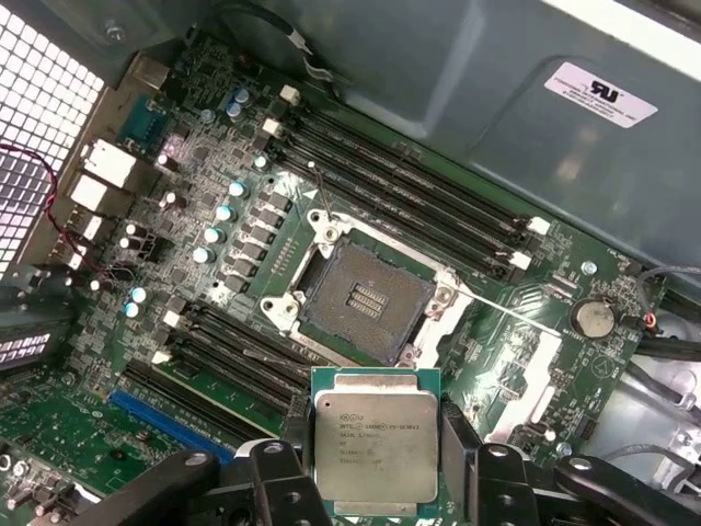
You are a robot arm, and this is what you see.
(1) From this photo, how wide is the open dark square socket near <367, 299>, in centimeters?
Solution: Around 5.9 centimeters
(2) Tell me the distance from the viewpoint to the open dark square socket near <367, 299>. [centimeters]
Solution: Around 24.2 centimeters
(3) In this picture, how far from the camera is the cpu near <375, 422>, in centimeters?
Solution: Around 15.0 centimeters
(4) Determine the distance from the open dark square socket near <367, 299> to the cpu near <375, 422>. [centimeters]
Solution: Around 9.9 centimeters
